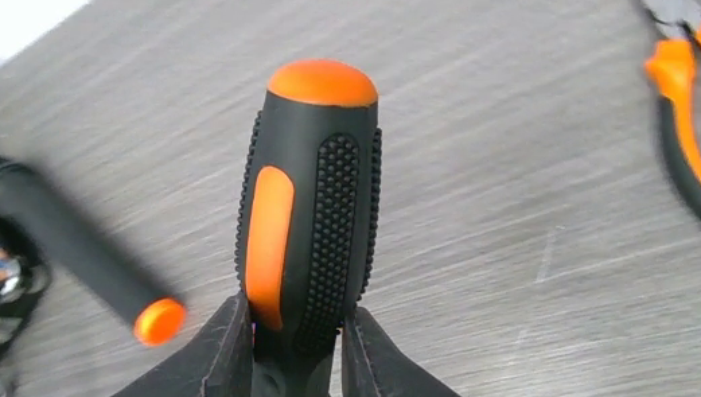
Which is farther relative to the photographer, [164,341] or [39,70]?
[39,70]

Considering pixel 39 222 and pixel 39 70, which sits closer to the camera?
pixel 39 222

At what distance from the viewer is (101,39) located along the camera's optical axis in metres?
0.48

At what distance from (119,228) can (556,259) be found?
317 mm

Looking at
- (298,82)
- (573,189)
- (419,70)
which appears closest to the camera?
(298,82)

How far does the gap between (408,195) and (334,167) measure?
0.722ft

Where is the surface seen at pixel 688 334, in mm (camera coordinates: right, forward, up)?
(149, 262, -61)

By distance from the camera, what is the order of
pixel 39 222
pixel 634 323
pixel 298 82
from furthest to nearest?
pixel 39 222 > pixel 634 323 > pixel 298 82

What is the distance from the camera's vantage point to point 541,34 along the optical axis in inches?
12.42

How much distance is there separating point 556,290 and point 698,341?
6.3cm

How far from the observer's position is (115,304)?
0.39 m

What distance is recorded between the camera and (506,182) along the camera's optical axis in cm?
31.0

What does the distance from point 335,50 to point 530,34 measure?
0.12 metres

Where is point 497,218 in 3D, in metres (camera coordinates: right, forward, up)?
(0.076, 0.309, -0.011)

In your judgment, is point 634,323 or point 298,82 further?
point 634,323

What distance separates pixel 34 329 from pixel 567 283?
42.5cm

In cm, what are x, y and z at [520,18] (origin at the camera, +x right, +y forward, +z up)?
(8.9, 32.2, 9.4)

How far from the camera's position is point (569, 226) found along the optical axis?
292 mm

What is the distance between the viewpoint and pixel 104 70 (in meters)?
0.48

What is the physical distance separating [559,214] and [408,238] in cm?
8.0

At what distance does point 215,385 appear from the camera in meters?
0.09

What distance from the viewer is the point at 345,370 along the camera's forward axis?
0.12 meters

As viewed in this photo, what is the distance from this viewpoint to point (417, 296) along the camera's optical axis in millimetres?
322
